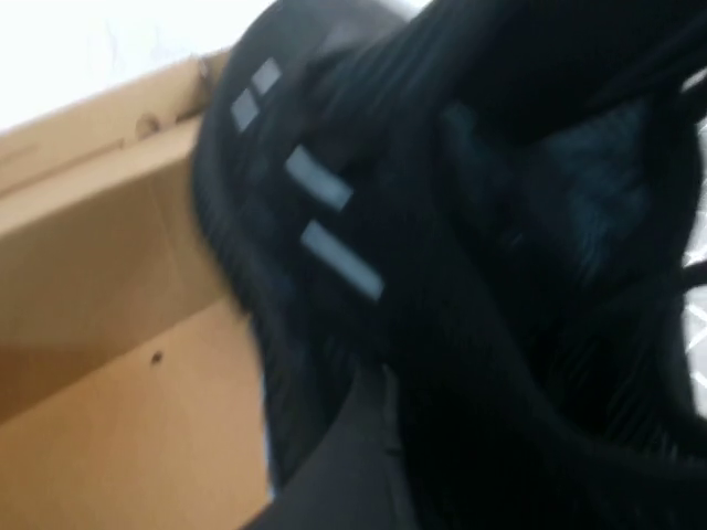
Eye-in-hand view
Question: How much distance separates the camera from the shoe at pixel (x=330, y=220) (cm)? Roughly is fine. Number only.
Answer: 14

Question: the depth at point (x=400, y=50) (cm)? Roughly is fine. Number only.
Answer: 13

Question: What's the camera depth reading for the box wall at pixel (x=99, y=330) (cm)? Roughly is fine. Number only.
Answer: 39

Question: Which is more close to camera, point (x=428, y=237) or point (x=134, y=160)?
Answer: point (x=428, y=237)

Question: What's the range from the camera to point (x=504, y=18) (cm)? Roughly is fine. Number only.
Answer: 12

